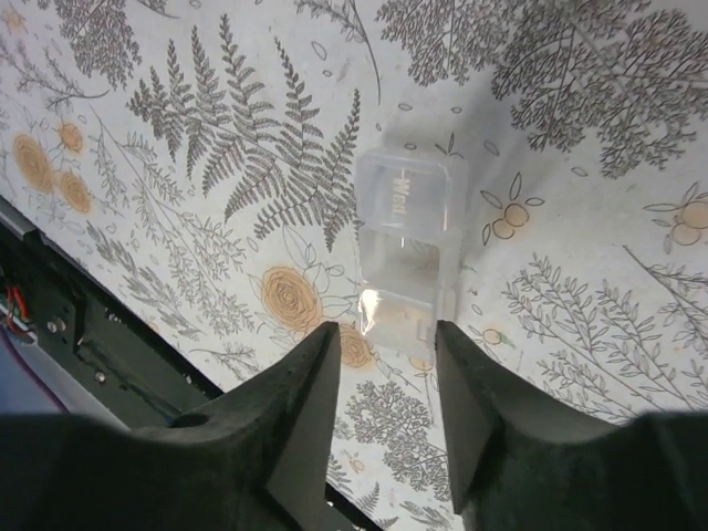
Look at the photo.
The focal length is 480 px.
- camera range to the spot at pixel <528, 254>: 0.187 m.
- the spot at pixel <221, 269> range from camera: 0.286 m.
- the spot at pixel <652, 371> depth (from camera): 0.180 m.
